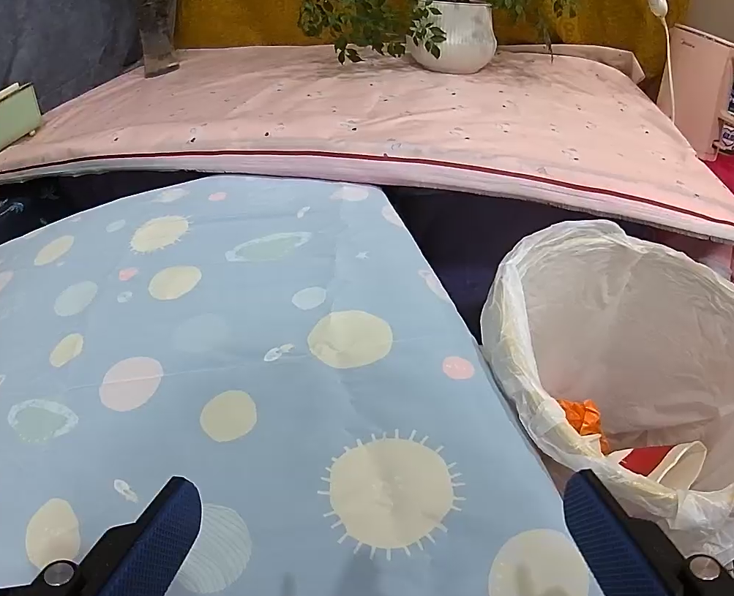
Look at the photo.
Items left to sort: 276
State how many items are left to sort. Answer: 276 items
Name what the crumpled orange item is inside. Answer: The bin with a white liner
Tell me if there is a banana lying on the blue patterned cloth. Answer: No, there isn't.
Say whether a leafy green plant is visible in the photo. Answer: Yes, a leafy green plant is visible near the top.
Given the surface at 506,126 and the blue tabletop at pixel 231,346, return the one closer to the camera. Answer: Pretty sure it's the blue tabletop at pixel 231,346.
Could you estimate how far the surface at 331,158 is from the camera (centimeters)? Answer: Its depth is about 45 cm.
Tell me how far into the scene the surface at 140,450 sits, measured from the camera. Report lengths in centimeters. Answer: Estimated at 22 cm.
